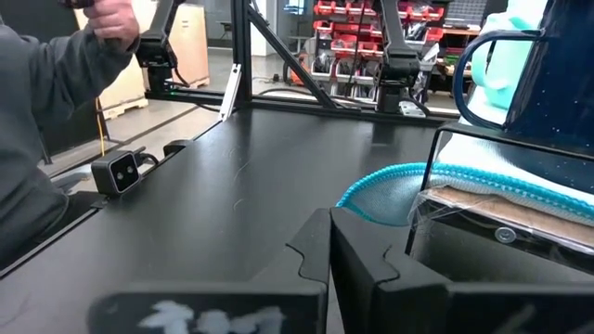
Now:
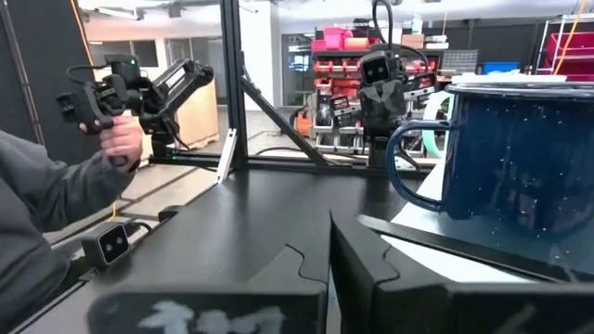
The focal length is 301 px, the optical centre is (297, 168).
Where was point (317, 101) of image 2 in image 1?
[316, 46]
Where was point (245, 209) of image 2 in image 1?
[254, 147]
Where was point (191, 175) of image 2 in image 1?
[181, 120]
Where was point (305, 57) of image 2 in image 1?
[301, 1]
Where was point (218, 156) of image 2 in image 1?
[221, 93]
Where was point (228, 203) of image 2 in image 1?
[235, 141]
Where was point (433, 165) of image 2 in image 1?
[445, 114]
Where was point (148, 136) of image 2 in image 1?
[145, 69]
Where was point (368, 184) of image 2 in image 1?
[377, 130]
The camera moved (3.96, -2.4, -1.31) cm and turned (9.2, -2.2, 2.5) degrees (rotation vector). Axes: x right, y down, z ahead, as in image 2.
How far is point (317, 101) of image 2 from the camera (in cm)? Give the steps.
Same point in image 1: (316, 46)
Lens distortion: small
Without the rotation = (316, 46) rotated by (-9.2, 2.2, -2.5) degrees = (322, 98)
Shift in x = 322 − 317 = 5 px, too small to triangulate
Depth by eye ≈ 246.6 cm
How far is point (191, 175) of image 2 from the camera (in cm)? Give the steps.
Same point in image 1: (181, 120)
Lens distortion: small
Without the rotation = (181, 120) rotated by (-9.2, 2.2, -2.5) degrees = (194, 174)
Shift in x = 194 − 191 = 3 px, too small to triangulate
Depth by eye ≈ 319.1 cm
